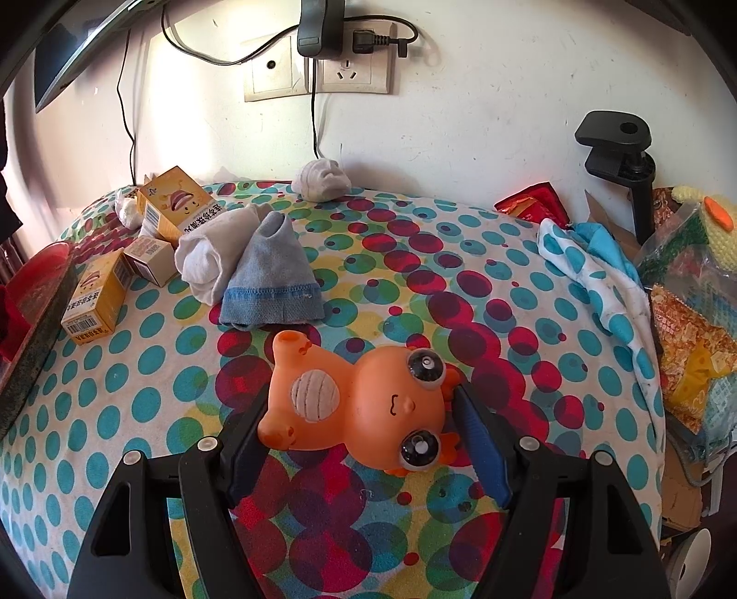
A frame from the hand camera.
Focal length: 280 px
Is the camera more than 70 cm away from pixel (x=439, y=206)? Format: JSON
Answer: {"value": false}
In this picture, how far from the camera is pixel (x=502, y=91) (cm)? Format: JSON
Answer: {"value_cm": 19.9}
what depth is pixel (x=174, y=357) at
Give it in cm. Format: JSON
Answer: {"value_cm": 16.7}
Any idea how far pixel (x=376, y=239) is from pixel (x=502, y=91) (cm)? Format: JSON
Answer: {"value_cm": 21.4}
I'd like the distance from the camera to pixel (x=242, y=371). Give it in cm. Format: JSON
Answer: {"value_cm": 16.2}
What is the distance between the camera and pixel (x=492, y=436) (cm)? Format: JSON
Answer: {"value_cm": 7.7}
